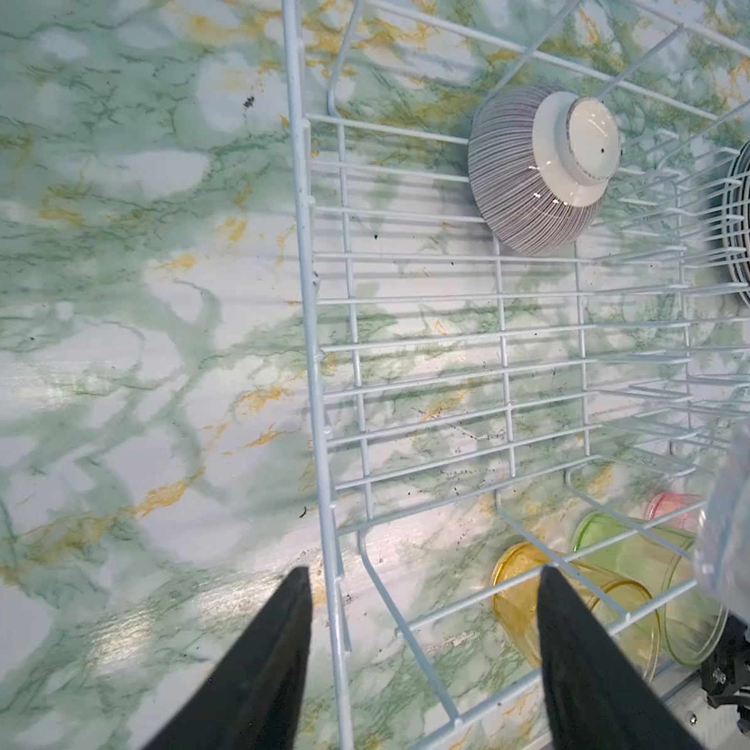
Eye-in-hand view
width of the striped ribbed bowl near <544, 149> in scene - 95 mm.
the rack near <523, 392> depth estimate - 343 mm.
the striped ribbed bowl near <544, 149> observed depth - 259 mm.
